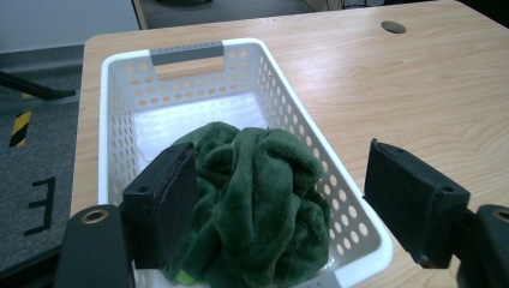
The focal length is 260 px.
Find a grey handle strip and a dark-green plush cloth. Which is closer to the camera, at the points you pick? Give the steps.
Grey handle strip: at (175, 54), depth: about 28.0 cm
Dark-green plush cloth: at (253, 244), depth: about 15.6 cm
Compare the depths: 15.6 < 28.0
Answer: dark-green plush cloth
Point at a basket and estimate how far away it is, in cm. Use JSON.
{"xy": [156, 108], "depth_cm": 31.8}
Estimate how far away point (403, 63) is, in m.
0.428
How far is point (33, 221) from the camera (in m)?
0.806
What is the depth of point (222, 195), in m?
0.194
